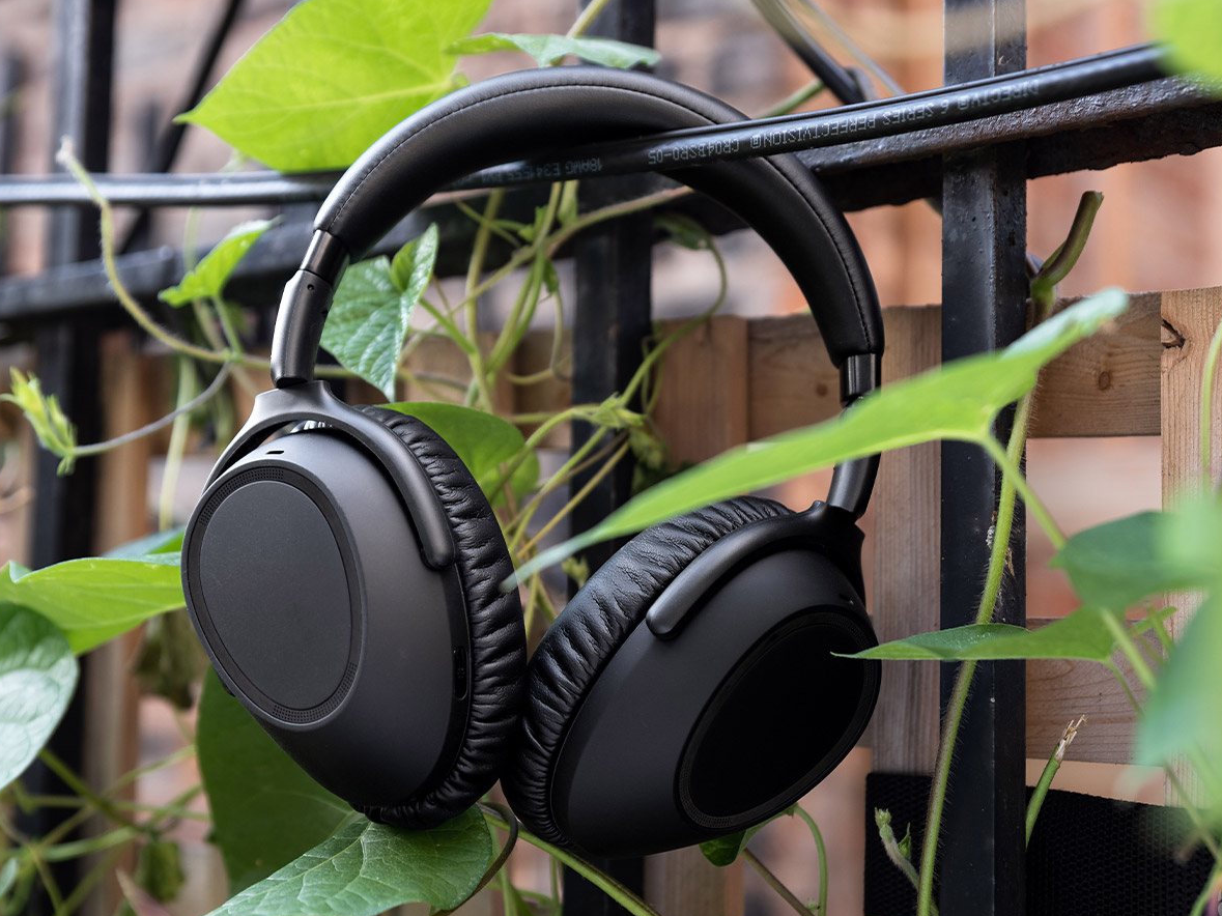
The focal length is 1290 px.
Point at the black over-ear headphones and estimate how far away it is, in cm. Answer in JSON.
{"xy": [427, 555], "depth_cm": 29.7}
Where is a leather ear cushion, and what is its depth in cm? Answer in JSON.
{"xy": [485, 634], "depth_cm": 30.1}
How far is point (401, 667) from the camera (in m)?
0.292
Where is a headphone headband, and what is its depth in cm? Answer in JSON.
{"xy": [569, 124], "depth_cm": 34.5}
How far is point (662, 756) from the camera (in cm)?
29.4
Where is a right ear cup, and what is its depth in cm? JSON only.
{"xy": [361, 617], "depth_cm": 29.3}
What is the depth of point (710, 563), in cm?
30.3
